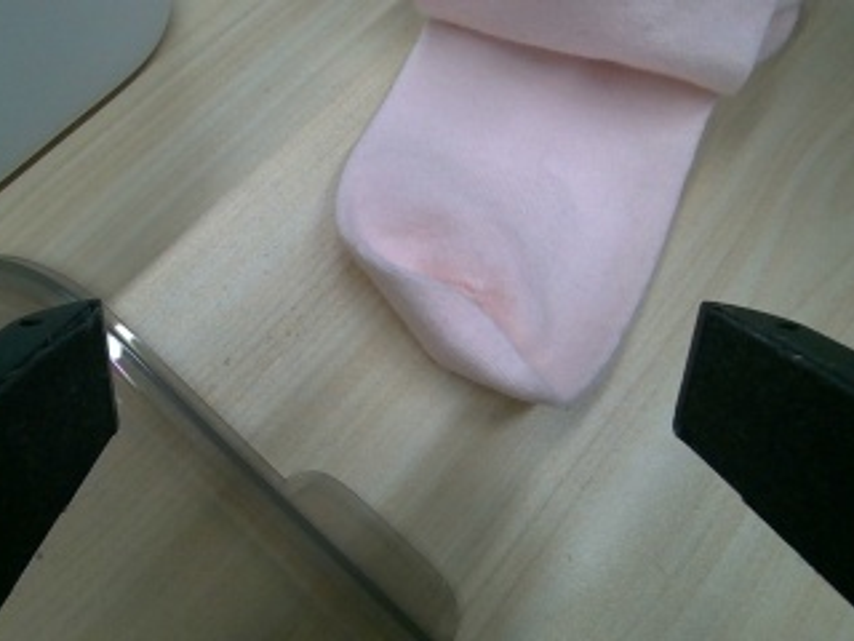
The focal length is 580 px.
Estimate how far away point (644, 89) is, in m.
0.163
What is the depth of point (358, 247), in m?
0.142
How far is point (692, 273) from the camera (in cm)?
14.6
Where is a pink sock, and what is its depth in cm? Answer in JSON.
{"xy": [521, 156], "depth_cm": 15.5}
